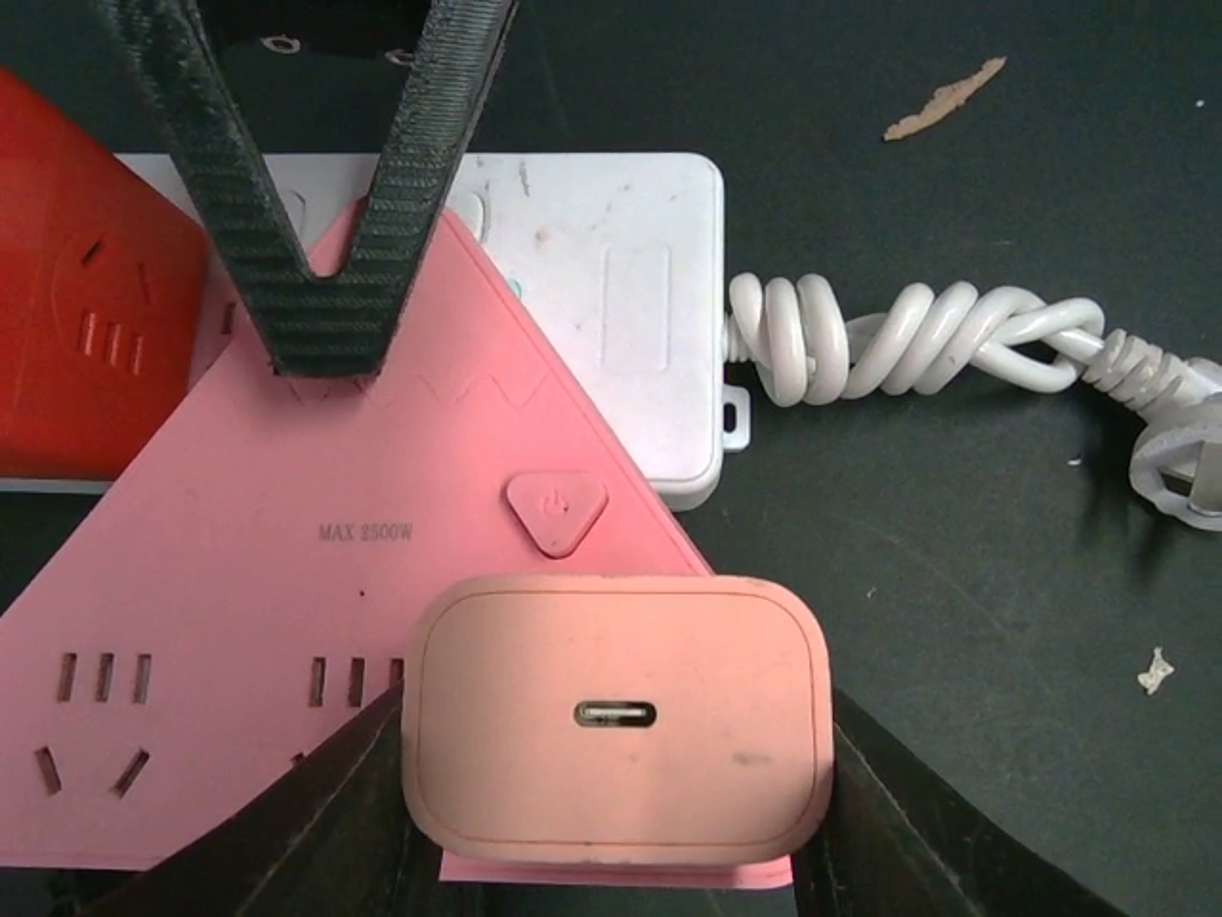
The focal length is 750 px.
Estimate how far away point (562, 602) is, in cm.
7.7
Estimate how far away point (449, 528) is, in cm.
12.1
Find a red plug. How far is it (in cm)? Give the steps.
Pixel: (104, 262)
Edges: (104, 149), (104, 478)
Apparent size = 478 − 149 = 329 px
Actual size ≈ 5.9 cm
Depth = focal length × actual size / apparent size = 750 × 5.9 / 329 = 13.4 cm
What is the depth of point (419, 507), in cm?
12.2
